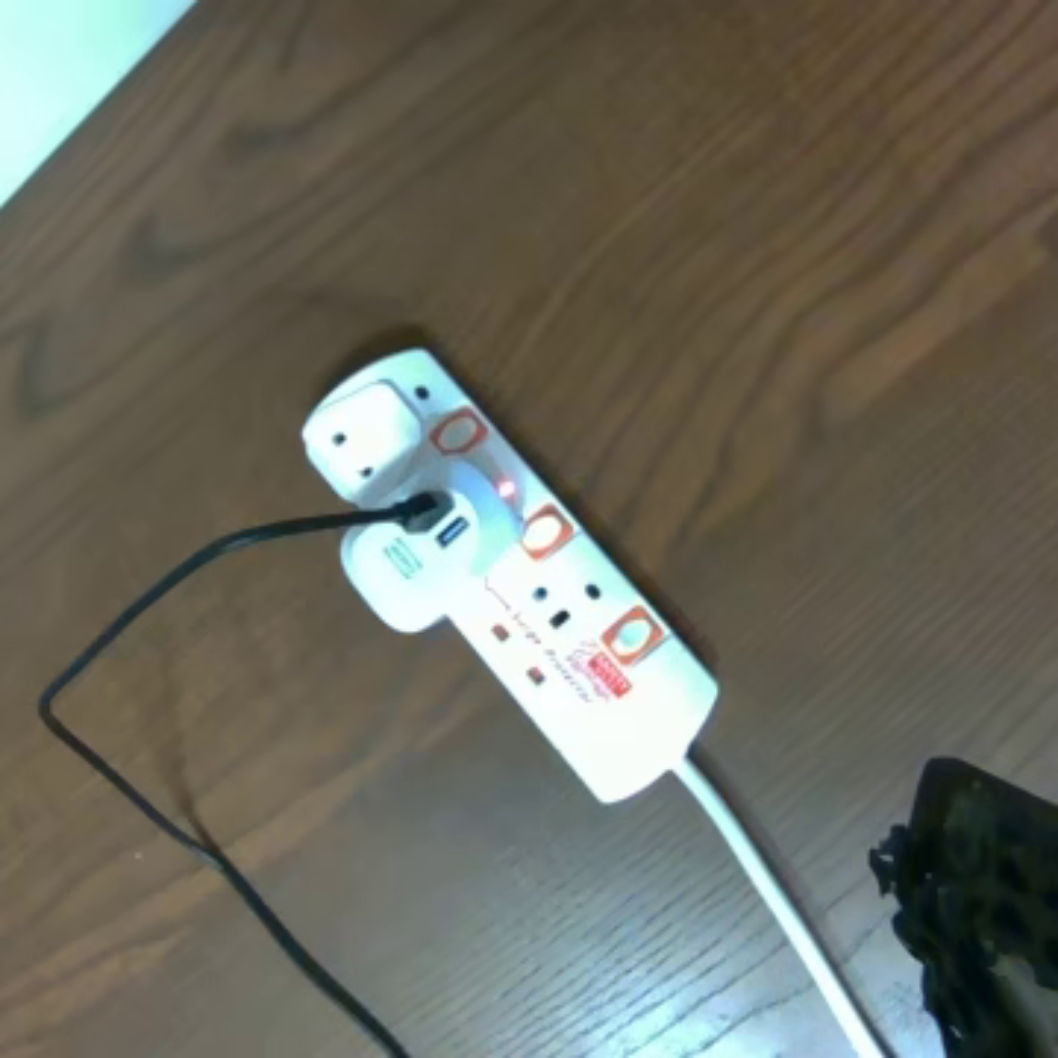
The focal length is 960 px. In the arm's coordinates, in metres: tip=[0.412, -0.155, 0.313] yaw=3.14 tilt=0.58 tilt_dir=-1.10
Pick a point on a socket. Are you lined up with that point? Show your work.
Socket: pixel (592, 662)
Spot straight below the gripper: (607, 670)
Gap right in the picture ~ -0.006 m
Gap up in the picture ~ 0.004 m
Picture right, in the arm's axes = (cos(yaw), sin(yaw)) = (cos(3.14), sin(3.14)) = (-1.000, 0.002)
Picture up, in the arm's axes = (-sin(yaw), cos(yaw)) = (-0.002, -1.000)
Move = gap right * picture right + gap up * picture up = -0.006 * (-1.000, 0.002) + 0.004 * (-0.002, -1.000) = (0.006, -0.004) m
Goal = tip + move = (0.412, -0.155) + (0.006, -0.004) = (0.418, -0.159) m
Distance to move = sqrt(0.006**2 + (-0.004)**2) = 0.007 m
Lined up (within 0.02 m)? 0.007 < 0.02, so yes
